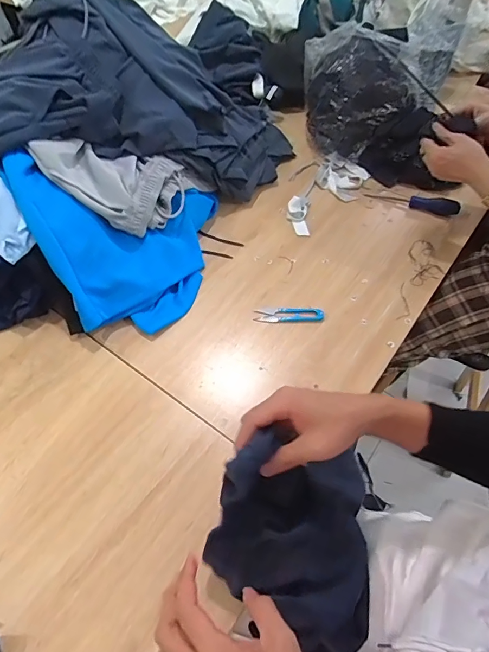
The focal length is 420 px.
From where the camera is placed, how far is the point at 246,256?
82.6 centimetres

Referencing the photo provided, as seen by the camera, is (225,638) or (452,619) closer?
(225,638)

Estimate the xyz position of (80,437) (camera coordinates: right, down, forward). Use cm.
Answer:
(-24.1, 16.4, 61.7)

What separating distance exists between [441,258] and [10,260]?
2.517ft

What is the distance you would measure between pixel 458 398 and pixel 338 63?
46.19 inches

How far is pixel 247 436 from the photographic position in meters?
0.443

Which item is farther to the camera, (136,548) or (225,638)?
(136,548)

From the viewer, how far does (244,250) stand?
832mm

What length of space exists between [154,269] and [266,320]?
22.1 centimetres

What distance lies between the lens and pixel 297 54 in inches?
42.42

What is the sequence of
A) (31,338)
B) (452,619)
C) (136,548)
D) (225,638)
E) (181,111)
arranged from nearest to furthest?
(225,638)
(452,619)
(136,548)
(31,338)
(181,111)

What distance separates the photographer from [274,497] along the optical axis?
1.570ft

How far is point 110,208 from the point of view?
704 mm

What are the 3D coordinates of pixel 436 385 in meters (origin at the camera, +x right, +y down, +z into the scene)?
(0.712, 0.220, 1.557)

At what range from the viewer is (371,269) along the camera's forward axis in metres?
0.797

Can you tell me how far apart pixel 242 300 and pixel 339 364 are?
0.206 m

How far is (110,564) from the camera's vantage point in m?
0.524

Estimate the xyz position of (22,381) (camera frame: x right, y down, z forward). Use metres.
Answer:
(-0.355, 0.089, 0.672)

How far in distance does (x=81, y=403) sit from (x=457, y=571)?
55.4cm

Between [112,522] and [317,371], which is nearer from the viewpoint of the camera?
[112,522]

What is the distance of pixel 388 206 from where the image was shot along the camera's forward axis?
0.889m

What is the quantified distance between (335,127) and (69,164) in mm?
572

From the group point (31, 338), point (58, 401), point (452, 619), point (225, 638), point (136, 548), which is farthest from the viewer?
point (31, 338)
